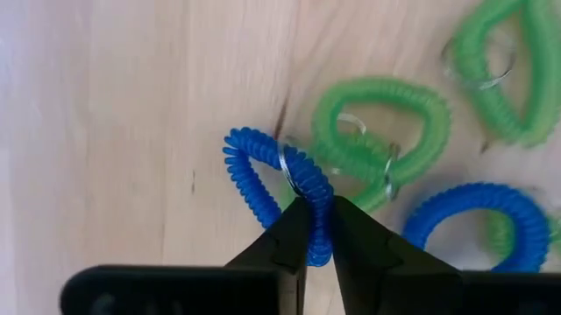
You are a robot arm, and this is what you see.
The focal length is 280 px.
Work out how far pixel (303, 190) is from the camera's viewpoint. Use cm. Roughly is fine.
Pixel (303, 190) sits about 10 cm away.
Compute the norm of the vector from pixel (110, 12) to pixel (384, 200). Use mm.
Looks like 148 mm.
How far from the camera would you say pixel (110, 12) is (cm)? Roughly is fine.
13 cm or so.
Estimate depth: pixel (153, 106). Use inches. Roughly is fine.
It's roughly 5 in from the lens.
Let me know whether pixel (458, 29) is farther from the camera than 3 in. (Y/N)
Y
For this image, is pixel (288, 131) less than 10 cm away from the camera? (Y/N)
N
